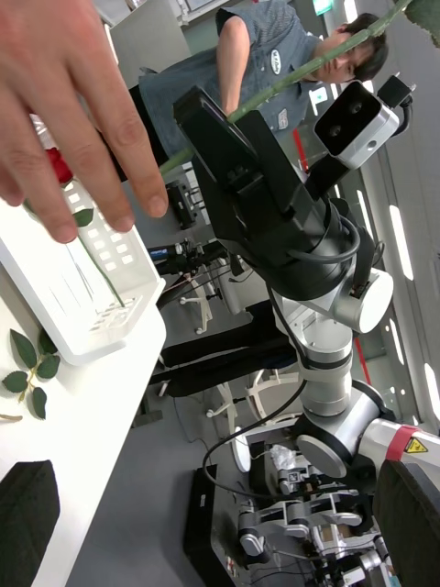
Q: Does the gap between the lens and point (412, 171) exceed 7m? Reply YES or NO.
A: NO
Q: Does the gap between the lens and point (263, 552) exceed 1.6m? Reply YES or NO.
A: YES
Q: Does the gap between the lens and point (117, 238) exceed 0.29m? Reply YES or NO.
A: YES
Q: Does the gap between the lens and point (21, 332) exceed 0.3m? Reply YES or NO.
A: YES
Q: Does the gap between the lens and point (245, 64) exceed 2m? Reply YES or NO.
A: NO
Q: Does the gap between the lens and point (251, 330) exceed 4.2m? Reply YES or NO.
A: NO
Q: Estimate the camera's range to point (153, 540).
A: From the lens, point (153, 540) is about 1.85m away.
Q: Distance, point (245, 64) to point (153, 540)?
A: From point (245, 64) to point (153, 540) it is 2.18m.
